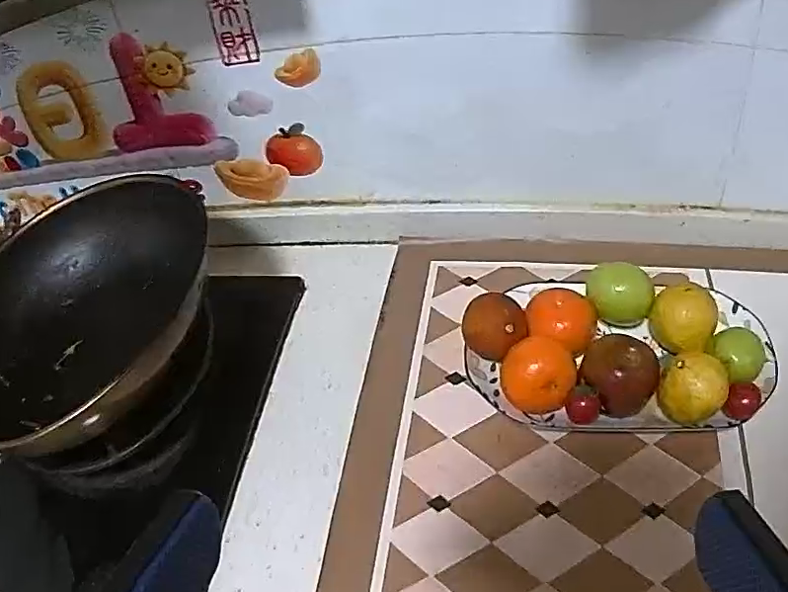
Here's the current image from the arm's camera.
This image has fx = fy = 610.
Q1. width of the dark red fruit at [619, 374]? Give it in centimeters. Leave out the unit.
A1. 6.3

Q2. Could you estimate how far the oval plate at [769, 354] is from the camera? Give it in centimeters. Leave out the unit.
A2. 49.5

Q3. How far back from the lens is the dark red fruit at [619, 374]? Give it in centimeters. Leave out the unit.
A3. 45.5

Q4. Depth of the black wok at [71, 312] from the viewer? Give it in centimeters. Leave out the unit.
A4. 53.2

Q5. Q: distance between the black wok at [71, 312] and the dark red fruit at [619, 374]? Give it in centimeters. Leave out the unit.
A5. 52.7

